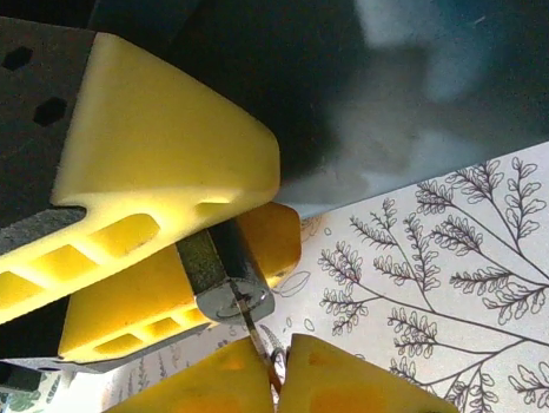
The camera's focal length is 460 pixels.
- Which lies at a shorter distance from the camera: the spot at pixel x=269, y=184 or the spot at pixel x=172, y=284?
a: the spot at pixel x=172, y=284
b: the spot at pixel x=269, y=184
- b
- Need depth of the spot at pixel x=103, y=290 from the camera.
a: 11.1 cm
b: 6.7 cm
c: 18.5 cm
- a
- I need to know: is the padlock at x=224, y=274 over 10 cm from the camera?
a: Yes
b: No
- b
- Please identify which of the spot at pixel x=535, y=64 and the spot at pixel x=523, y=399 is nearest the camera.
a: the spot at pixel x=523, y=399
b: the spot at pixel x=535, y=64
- b
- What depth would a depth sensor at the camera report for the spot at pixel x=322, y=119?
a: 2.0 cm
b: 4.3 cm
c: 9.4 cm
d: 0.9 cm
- c
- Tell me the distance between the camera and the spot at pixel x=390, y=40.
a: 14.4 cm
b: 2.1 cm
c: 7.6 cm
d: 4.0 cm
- c
